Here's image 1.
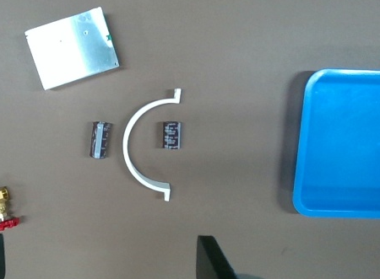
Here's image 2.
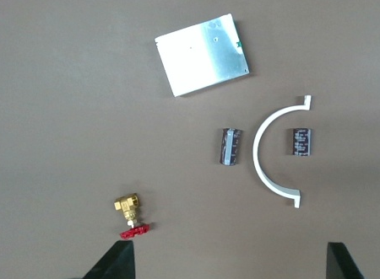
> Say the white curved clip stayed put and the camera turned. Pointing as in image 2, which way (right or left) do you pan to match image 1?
Right
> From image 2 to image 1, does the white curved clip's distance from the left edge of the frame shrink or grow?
Shrink
